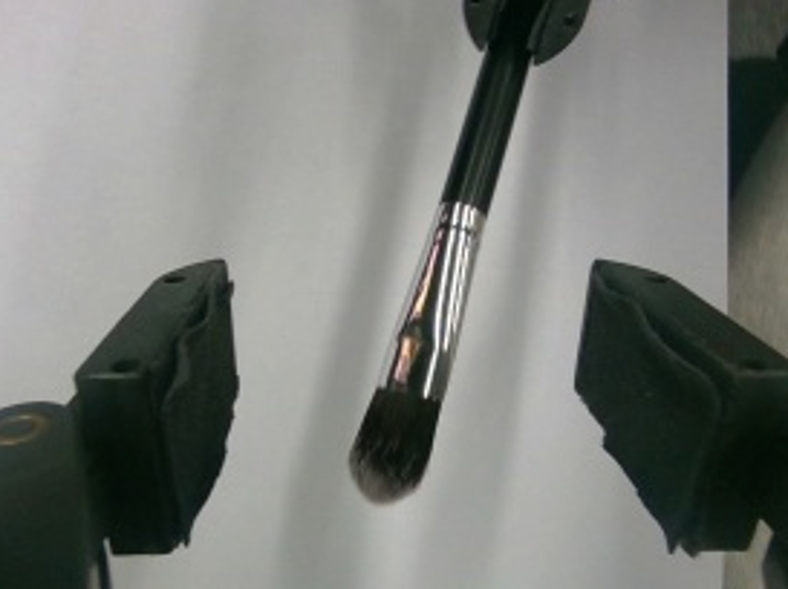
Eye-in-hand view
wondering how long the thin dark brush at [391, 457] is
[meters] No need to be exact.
0.02 m
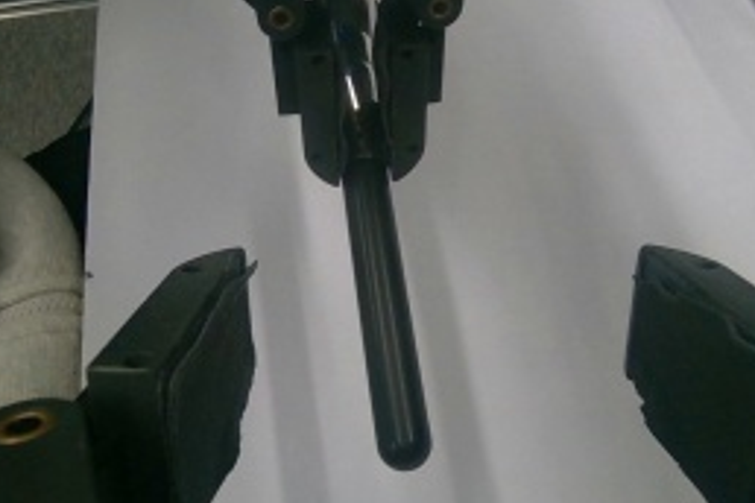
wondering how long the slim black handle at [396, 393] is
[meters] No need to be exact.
0.07 m
